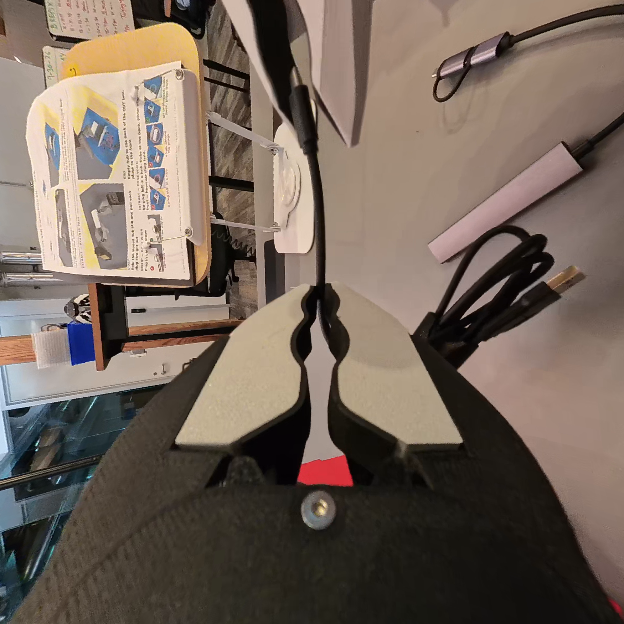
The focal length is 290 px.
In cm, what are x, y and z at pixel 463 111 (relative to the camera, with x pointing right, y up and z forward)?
(12.0, 15.9, 22.2)

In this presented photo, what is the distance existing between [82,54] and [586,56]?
0.588 metres

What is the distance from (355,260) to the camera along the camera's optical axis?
0.361 metres

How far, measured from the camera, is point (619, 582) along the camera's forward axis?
0.527 ft

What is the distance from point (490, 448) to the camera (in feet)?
0.199

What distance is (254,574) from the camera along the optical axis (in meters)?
0.043

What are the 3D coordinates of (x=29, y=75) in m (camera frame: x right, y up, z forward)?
(-3.260, 2.743, 3.421)

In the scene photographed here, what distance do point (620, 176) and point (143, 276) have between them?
51.0 cm

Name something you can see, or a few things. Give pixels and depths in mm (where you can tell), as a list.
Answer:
- slim silver hub (504, 201): 190 mm
- USB-A plug (567, 279): 129 mm
- black usb-c cable (318, 205)
- silver adapter (471, 59): 202 mm
- printed sheet (115, 175): 428 mm

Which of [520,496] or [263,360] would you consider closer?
[520,496]

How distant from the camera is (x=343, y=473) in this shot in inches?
12.83

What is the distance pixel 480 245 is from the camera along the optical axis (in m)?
0.203

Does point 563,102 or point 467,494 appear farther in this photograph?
point 563,102

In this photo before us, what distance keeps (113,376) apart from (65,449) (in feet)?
4.810

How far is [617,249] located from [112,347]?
193.7 cm

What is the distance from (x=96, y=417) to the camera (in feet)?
14.076

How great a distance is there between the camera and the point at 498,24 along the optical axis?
0.640 feet

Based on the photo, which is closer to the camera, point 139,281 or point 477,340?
point 477,340
